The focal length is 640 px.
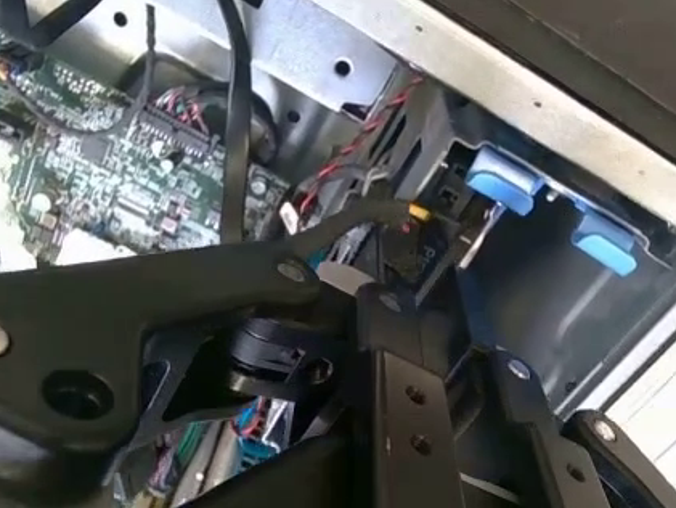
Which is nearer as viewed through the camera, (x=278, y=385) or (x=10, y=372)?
(x=10, y=372)

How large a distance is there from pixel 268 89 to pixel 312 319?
0.670ft

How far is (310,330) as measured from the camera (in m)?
0.105

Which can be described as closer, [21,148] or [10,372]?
[10,372]

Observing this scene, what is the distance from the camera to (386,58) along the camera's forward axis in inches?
7.66

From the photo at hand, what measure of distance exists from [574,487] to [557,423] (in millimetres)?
28

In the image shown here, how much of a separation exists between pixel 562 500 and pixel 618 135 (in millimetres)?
80

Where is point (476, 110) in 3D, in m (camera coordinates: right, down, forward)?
(0.035, -0.036, 0.159)

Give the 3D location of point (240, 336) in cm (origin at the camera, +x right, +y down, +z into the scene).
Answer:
(-1.5, 1.3, 10.1)

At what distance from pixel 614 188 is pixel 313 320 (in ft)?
0.243

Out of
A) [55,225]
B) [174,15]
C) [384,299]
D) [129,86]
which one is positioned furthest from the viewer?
[55,225]

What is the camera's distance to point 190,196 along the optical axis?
1.007ft

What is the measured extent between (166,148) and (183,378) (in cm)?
21.4

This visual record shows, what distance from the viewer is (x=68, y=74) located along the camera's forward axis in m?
0.286

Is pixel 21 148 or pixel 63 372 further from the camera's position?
pixel 21 148

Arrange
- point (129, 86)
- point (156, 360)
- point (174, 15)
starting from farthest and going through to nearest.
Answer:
point (129, 86) → point (174, 15) → point (156, 360)

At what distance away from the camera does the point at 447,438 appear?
8.4cm

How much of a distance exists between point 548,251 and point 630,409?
0.656ft

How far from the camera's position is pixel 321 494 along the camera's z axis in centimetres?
7.6

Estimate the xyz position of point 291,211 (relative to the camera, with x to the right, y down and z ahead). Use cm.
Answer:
(-1.8, -1.6, 25.4)

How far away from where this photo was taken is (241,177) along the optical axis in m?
0.208

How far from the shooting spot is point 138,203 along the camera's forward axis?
31.0 centimetres

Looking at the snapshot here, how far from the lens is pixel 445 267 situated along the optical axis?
0.503 feet
